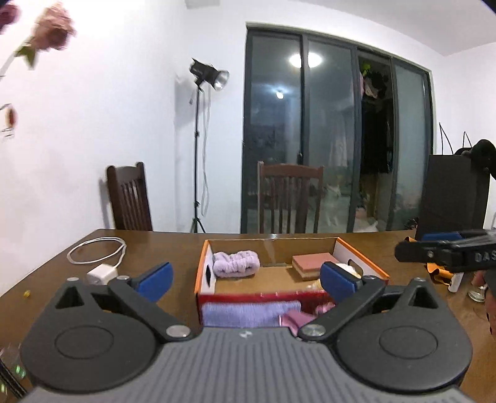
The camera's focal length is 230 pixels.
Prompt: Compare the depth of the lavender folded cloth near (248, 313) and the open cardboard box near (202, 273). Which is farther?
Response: The open cardboard box

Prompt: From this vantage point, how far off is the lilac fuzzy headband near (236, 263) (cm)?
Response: 48.4 cm

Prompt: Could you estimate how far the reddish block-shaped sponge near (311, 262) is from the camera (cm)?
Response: 50.0 cm

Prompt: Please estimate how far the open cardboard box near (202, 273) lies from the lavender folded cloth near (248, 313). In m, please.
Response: 0.123 m

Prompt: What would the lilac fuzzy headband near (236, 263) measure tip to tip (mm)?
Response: 99 mm

